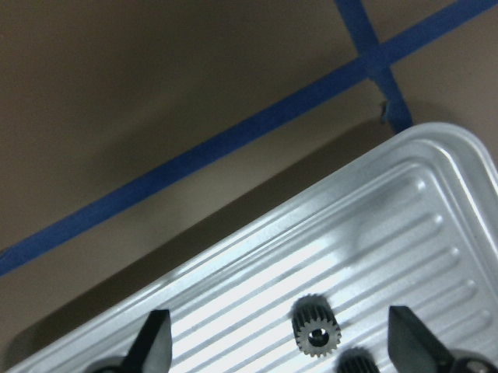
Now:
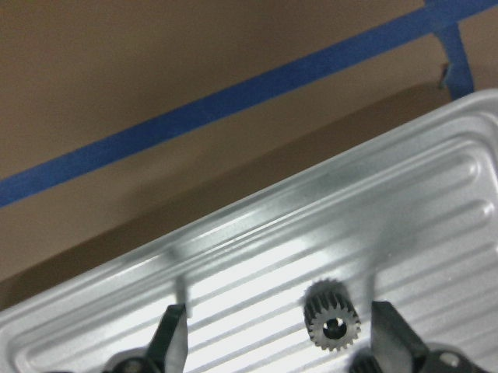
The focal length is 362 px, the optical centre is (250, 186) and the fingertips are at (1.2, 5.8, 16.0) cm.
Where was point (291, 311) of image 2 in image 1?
[280, 326]
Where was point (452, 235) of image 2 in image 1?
[410, 245]
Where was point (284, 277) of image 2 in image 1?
[270, 298]
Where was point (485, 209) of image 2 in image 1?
[435, 220]
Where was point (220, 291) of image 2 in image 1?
[215, 316]
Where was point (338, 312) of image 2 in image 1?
[319, 324]
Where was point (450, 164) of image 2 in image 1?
[399, 186]
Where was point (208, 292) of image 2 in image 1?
[205, 318]
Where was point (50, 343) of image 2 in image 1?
out of view
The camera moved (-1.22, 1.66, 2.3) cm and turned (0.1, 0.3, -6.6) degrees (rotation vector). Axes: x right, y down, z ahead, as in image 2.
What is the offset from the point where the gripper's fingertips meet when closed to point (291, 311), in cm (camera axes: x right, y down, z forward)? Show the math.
Match in image 1: (280, 326)
Lens distortion: small
With the camera's turn undone = (280, 326) rotated by (-0.1, -0.3, 6.6) degrees = (262, 329)
Disparity in x = 262 - 291 = -29 px
Pixels from centre = 262 - 250 = 12 px
Depth = (focal length * move right - pixels from centre * move ahead) / disparity = (362 * (-1.22) - 12 * 2.3) / (-29) = (-441.64 - 27.6) / (-29) = -469.24 / (-29) = 16.2 cm
Right of the camera = (x - centre x) * depth / focal length = (291 - 250) * 16.2 / 362 = 1.8 cm
Down from the camera = (y - centre y) * depth / focal length = (311 - 186) * 16.2 / 362 = 5.6 cm
Offset = (right, down, depth) - fingertips = (1.8, 5.6, 16.2) - (1.2, 5.8, 16.0) = (0.6, -0.2, 0.2) cm
Would closing now pinch that exact spot? yes
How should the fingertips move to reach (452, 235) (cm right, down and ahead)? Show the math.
Match in image 1: (410, 245)
Lens distortion: small
With the camera's turn undone = (410, 245) rotated by (-0.1, -0.3, 6.6) degrees = (400, 263)
Disparity in x = 400 - 452 = -52 px
Pixels from centre = 400 - 250 = 150 px
Depth = (focal length * move right - pixels from centre * move ahead) / disparity = (362 * (-1.22) - 150 * 2.3) / (-52) = (-441.64 - 345) / (-52) = -786.64 / (-52) = 15.1 cm
Right of the camera = (x - centre x) * depth / focal length = (452 - 250) * 15.1 / 362 = 8.4 cm
Down from the camera = (y - centre y) * depth / focal length = (235 - 186) * 15.1 / 362 = 2.0 cm
Offset = (right, down, depth) - fingertips = (8.4, 2.0, 15.1) - (1.2, 5.8, 16.0) = (7.2, -3.8, -0.9) cm
Would closing now pinch that exact spot? no
